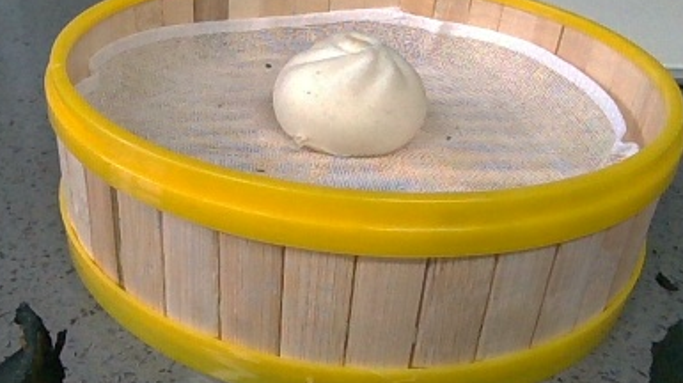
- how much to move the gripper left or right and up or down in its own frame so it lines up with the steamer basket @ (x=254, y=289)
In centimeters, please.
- You'd move 1.7 cm to the left and 3.9 cm down.
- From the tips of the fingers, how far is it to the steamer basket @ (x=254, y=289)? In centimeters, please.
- 8.3 cm away.
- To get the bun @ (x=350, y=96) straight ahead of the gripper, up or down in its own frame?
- In the gripper's own frame, pointing straight at the bun @ (x=350, y=96) requires the gripper to move down.
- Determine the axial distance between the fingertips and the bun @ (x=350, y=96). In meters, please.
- It's 0.165 m.
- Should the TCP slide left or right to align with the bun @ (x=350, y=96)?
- My answer: right.
